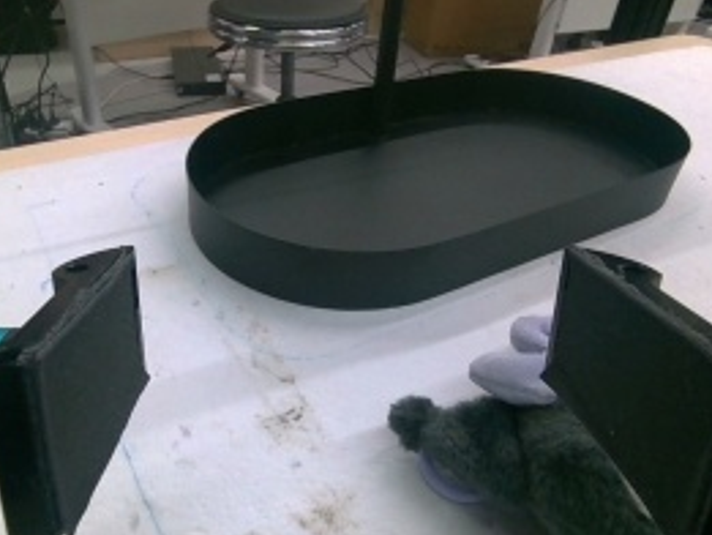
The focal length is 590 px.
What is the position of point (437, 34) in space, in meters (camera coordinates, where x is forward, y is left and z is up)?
(2.553, -0.336, 0.981)

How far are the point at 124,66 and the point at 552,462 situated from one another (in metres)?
2.48

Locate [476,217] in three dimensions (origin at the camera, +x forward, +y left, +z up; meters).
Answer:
(0.322, -0.062, 0.027)

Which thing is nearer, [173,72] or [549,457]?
[549,457]

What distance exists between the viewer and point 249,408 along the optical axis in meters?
0.20

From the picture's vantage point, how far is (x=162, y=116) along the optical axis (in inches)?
76.69

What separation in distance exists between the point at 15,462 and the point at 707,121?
0.52 m

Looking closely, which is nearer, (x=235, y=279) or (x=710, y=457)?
(x=710, y=457)

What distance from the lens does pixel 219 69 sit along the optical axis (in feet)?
7.03

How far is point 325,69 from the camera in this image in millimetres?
2407

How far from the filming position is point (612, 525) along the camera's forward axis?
147 millimetres

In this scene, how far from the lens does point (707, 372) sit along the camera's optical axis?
75 millimetres

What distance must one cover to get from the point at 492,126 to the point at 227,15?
0.83 m

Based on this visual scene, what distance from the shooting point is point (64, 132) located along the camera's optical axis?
1.73 m

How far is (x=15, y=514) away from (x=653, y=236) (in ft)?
1.06

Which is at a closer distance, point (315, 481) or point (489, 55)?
point (315, 481)

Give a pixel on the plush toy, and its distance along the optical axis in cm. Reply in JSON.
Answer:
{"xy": [536, 476], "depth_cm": 15.9}

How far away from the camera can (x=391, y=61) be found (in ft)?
1.18
